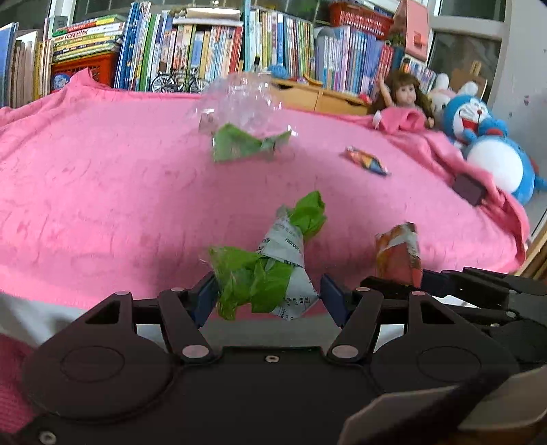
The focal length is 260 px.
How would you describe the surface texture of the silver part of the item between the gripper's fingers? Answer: Shiny and crinkled
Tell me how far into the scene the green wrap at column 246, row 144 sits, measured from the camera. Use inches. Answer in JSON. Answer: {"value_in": 12.2}
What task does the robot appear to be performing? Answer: Picking up discarded wrappers
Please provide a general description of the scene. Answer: A black robotic gripper is positioned in front of a surface covered with pink fabric, with a crumpled green and silver wrapper between its fingers. Other wrappers and a clear, crumpled piece of plastic are also visible. Rows of books line the background, and a doll and plush toys sit on the right.
